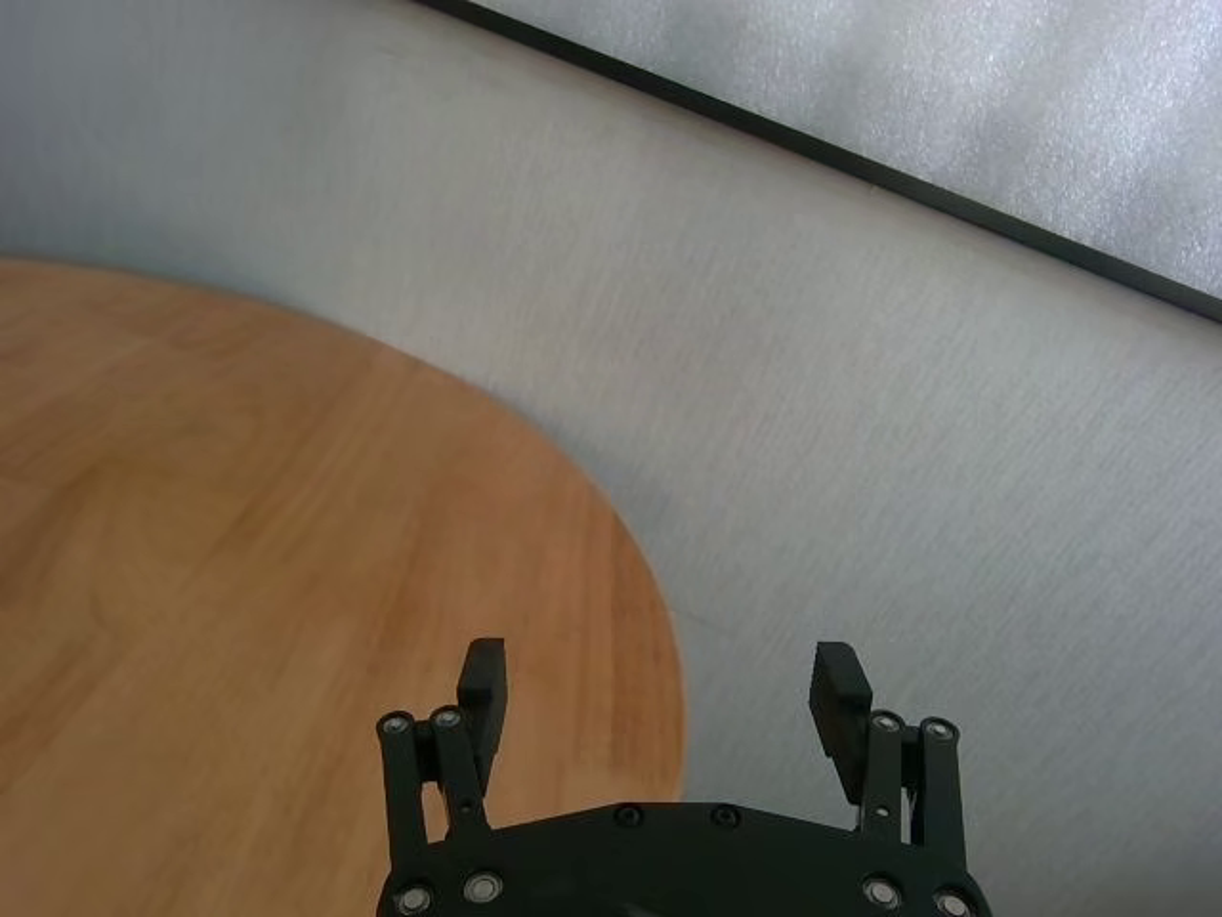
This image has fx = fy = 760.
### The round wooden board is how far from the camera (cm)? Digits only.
36.2

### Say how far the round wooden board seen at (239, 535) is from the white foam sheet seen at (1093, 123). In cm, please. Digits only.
49.6

